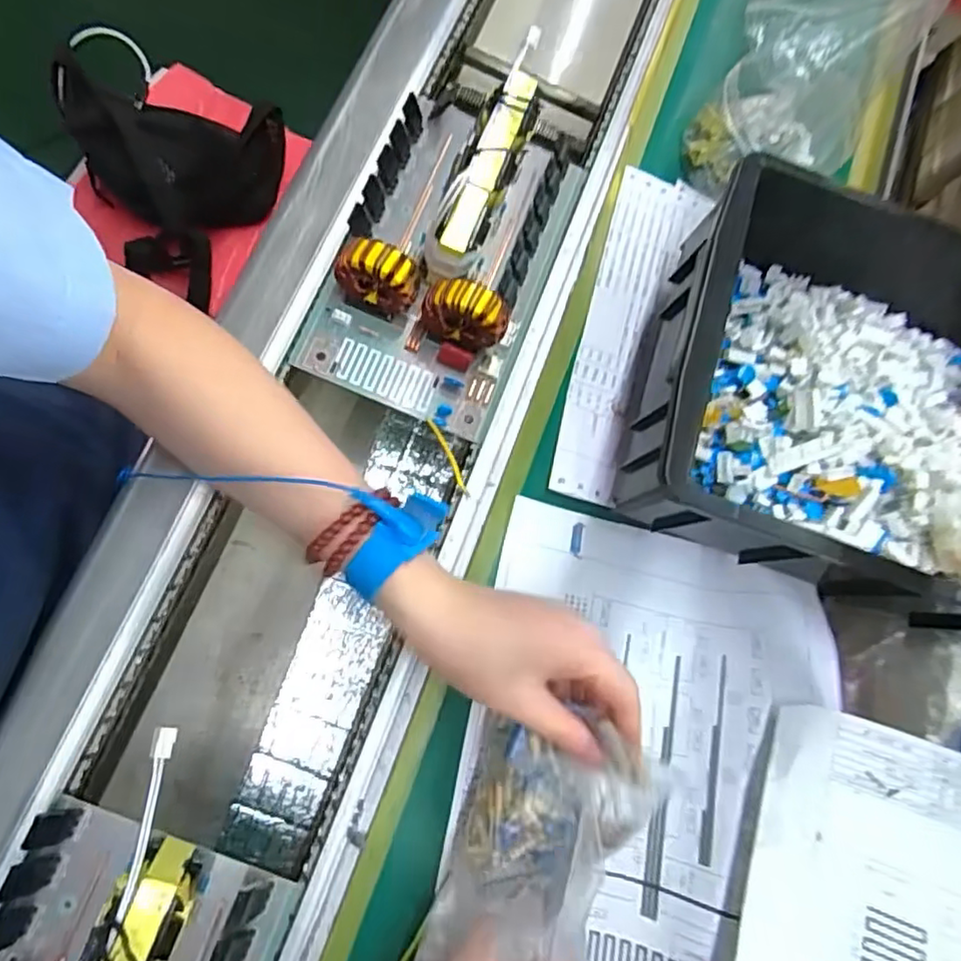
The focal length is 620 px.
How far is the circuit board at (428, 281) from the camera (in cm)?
39.0
